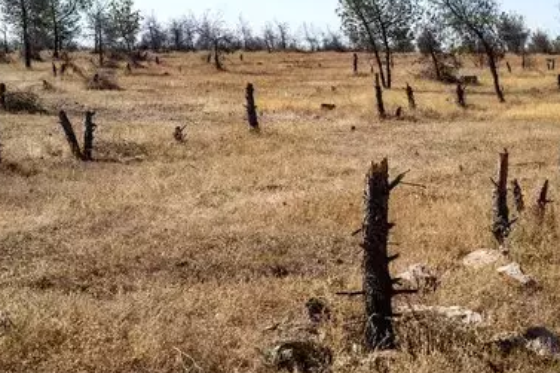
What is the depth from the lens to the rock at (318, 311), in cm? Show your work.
Edge pixels: (316, 297), (316, 322)
Real span across the view ≈ 32.2 cm
Span in pixels = 322 − 297 = 25 px
Focal length ≈ 730 px
Distance = focal length × real span / span in pixels = 730 × 32.2 / 25 = 940.2 cm
